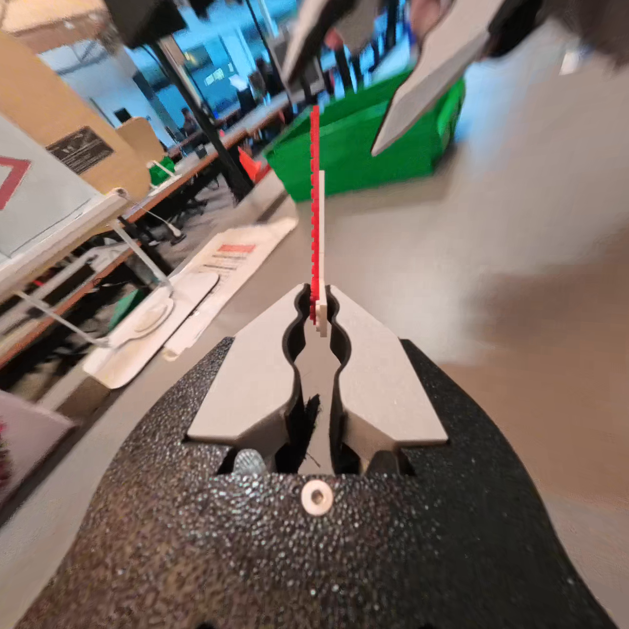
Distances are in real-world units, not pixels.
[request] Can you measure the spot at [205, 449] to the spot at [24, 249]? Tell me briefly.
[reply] They're about 407 mm apart.
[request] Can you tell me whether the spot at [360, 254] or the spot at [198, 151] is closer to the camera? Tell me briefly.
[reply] That's the spot at [360, 254].
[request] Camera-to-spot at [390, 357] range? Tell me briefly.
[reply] The camera is 87 mm from the spot at [390, 357].
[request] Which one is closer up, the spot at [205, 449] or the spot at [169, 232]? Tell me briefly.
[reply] The spot at [205, 449] is closest.
